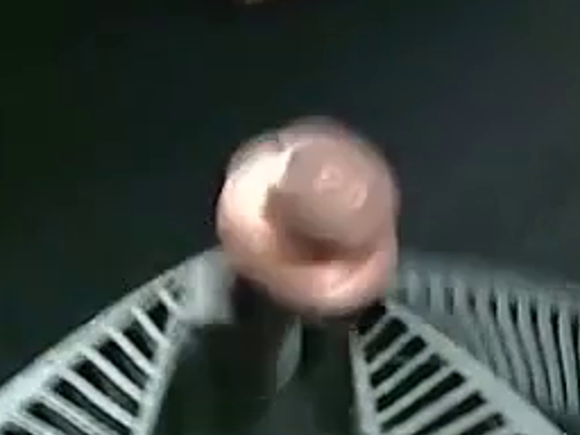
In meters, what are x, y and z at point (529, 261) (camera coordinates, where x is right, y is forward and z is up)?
(0.108, 0.458, -0.020)

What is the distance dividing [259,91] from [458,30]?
5.70 inches

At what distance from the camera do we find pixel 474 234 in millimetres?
466

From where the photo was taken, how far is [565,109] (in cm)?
55.4

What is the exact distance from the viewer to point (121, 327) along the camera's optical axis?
0.388 feet

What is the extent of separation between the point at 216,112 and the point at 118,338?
15.68 inches

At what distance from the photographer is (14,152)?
0.465 m

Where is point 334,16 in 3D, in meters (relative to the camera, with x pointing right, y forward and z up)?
(0.026, 0.592, 0.118)

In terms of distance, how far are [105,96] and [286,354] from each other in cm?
40.1

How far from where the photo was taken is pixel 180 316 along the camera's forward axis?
120 mm

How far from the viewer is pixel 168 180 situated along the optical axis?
46.5cm

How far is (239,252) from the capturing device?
117 mm

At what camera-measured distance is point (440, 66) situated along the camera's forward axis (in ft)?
1.859

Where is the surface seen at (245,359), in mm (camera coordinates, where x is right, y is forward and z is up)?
(-5, 123, -17)

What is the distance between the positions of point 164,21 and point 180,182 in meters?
0.136

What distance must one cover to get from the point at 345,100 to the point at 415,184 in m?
0.069

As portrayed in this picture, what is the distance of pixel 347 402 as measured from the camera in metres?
0.106

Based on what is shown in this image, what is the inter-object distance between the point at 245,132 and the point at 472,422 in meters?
0.409
